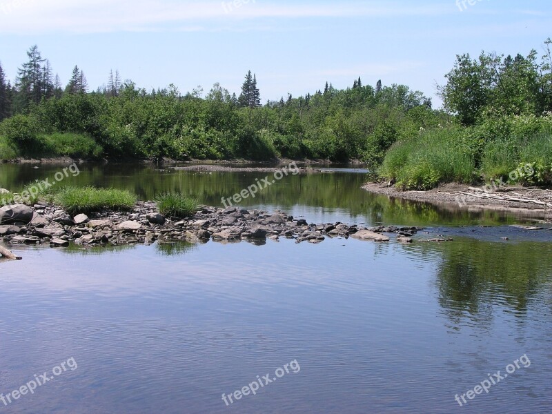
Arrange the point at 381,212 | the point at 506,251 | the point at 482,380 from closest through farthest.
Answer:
the point at 482,380 → the point at 506,251 → the point at 381,212

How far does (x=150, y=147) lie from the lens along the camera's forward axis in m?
79.8

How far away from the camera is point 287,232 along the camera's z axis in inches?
915

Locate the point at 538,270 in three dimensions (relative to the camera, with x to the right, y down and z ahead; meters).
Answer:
(7.67, 1.85, 17.33)

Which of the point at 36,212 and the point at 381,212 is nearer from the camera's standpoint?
the point at 36,212

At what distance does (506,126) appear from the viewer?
128 ft

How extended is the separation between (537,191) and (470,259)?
17.1 m

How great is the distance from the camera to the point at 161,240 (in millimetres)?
20984

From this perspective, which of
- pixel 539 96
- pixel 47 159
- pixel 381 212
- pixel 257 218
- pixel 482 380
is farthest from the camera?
pixel 47 159

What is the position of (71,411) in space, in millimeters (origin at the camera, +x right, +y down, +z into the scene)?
(-2820, 2820, 8172)

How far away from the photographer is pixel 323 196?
39.5 m

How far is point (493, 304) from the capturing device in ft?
45.0

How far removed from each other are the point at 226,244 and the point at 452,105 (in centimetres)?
3256

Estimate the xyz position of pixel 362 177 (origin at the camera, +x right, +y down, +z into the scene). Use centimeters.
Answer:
(878, -297, 6009)

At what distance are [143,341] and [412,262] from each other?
10.0 m

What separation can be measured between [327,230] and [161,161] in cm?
5768

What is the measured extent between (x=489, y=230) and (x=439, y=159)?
14962mm

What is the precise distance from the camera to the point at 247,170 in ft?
224

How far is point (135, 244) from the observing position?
2025cm

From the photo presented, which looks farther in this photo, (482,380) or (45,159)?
(45,159)

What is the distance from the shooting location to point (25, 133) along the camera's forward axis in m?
66.6

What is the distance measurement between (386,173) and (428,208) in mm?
12835

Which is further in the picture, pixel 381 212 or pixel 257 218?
pixel 381 212
